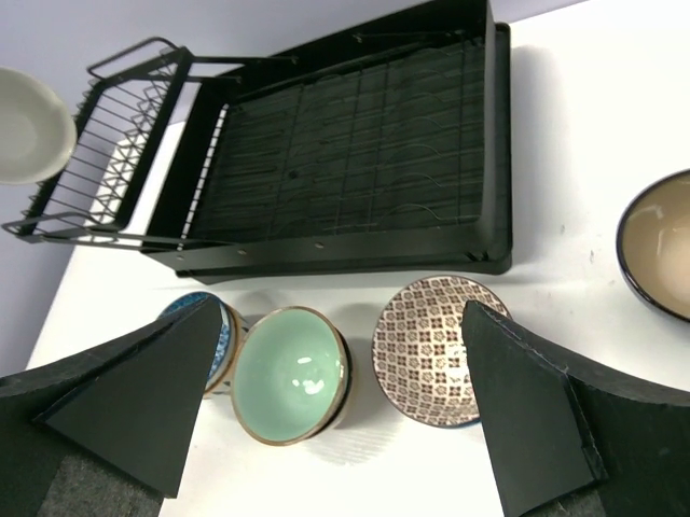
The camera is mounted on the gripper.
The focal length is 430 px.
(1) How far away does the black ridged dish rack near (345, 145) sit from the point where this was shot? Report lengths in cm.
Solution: Roughly 53.6 cm.
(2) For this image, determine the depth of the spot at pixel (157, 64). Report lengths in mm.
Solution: It's about 584 mm away.
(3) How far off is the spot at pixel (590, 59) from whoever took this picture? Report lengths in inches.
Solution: The spot at pixel (590, 59) sits about 18.1 in away.
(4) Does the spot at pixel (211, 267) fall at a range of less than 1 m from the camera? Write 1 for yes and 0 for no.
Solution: 1
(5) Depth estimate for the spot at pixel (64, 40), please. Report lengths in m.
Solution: It's roughly 0.647 m from the lens.
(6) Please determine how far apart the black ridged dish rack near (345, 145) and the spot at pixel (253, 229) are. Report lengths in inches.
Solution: My estimate is 6.3 in.
